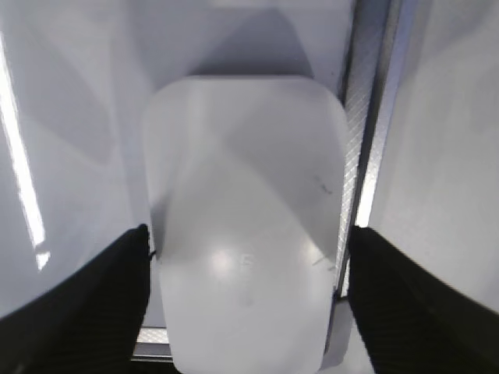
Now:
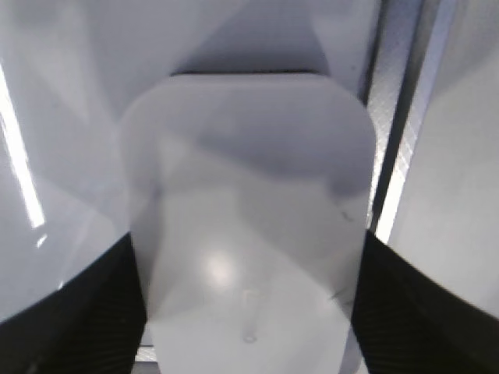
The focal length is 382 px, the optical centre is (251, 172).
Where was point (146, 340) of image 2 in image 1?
[149, 321]
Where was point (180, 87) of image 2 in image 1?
[191, 79]
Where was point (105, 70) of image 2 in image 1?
[130, 70]
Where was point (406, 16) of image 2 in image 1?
[373, 31]
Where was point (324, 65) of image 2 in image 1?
[309, 70]
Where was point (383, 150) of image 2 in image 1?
[359, 143]
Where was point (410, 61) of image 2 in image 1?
[378, 68]
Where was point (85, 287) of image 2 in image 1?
on the gripper
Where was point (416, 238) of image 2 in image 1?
[394, 230]
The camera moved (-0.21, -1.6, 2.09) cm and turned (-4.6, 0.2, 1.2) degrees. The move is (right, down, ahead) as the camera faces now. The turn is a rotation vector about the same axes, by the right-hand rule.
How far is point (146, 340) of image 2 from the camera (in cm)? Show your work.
Same point in image 1: (149, 321)
Lens distortion: small
Without the rotation = (149, 321) rotated by (4.6, -0.2, -1.2) degrees = (153, 289)
Parallax in y = 289 - 340 = -51 px
Pixels from centre = 289 - 172 = 117 px
Depth = (focal length × move down - pixels from centre × move ahead) / parallax = (382 × (-1.6) - 117 × 2.09) / (-51) = (-611.2 - 244.53) / (-51) = -855.73 / (-51) = 16.8 cm
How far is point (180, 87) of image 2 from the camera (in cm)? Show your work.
Same point in image 1: (191, 79)
Lens distortion: small
Without the rotation = (191, 79) rotated by (4.6, -0.2, -1.2) degrees = (186, 47)
Parallax in y = 47 - 87 = -40 px
Pixels from centre = 47 - 172 = -125 px
Depth = (focal length × move down - pixels from centre × move ahead) / parallax = (382 × (-1.6) - (-125) × 2.09) / (-40) = (-611.2 - (-261.25)) / (-40) = -349.95 / (-40) = 8.7 cm
